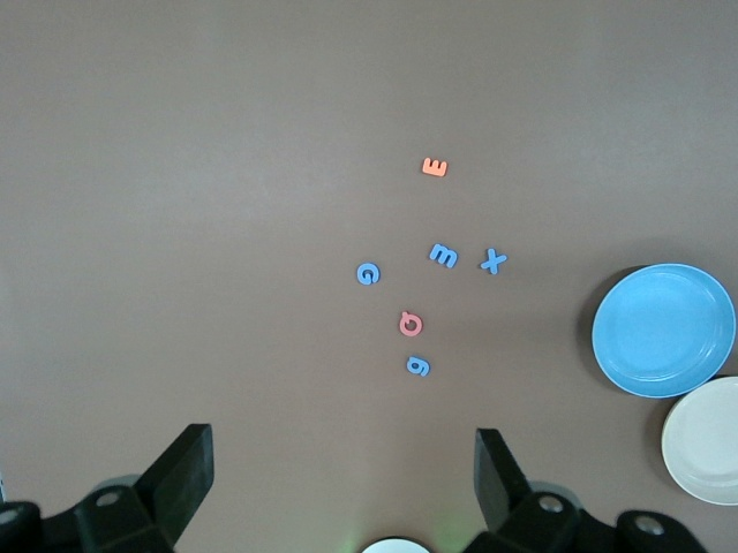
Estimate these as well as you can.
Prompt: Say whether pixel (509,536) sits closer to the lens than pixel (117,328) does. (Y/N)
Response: Y

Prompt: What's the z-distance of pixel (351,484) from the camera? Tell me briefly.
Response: 72.0 cm, roughly.

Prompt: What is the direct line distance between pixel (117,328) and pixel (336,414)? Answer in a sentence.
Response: My estimate is 37.0 cm.

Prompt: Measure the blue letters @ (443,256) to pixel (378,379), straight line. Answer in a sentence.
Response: It's about 21.4 cm.

